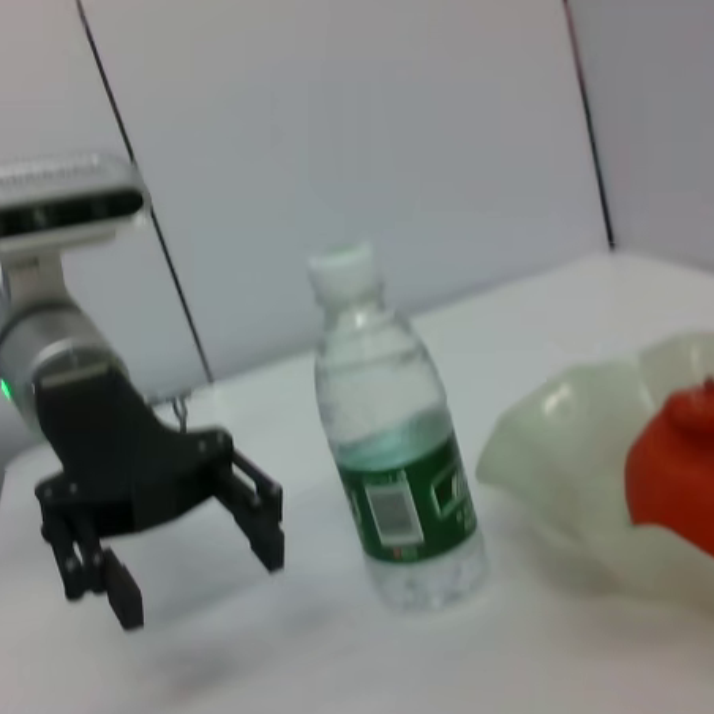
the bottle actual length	7.0 in.
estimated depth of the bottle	17.0 in.
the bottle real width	2.3 in.
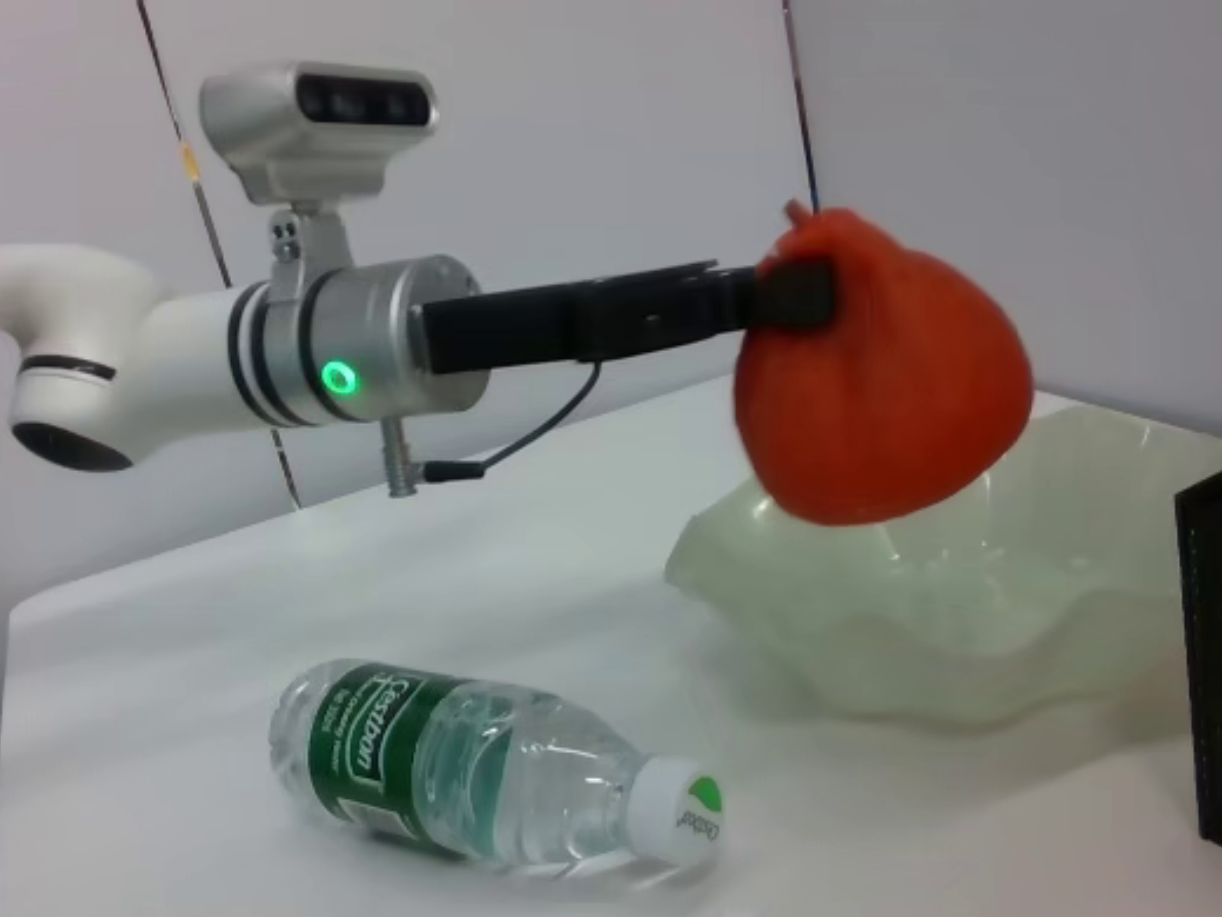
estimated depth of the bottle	18.4 in.
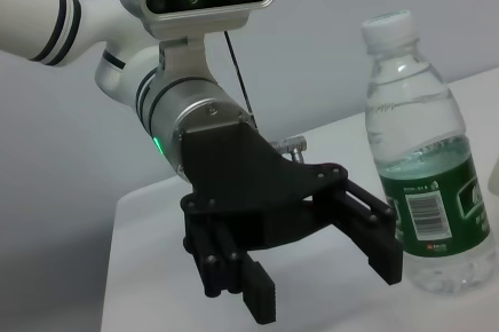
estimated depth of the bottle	16.5 in.
